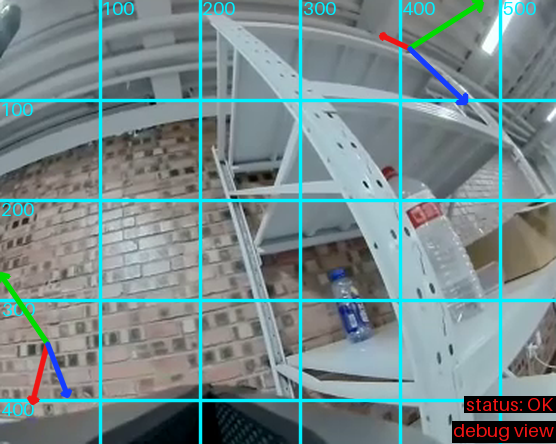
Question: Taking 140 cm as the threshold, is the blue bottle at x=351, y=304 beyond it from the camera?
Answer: No

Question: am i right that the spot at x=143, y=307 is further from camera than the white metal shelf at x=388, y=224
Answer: Yes

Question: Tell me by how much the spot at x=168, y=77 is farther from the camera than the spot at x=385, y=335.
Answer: 68.5 cm

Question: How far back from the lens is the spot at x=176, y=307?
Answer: 68.7 cm

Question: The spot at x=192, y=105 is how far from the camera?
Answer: 135.1 cm

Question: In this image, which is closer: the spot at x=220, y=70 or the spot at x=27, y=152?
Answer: The spot at x=220, y=70

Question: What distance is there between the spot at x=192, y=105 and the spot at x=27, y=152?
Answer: 118.3 cm

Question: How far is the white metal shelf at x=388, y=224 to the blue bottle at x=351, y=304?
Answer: 44.0 cm

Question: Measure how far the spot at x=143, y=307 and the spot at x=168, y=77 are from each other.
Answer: 137.9 cm

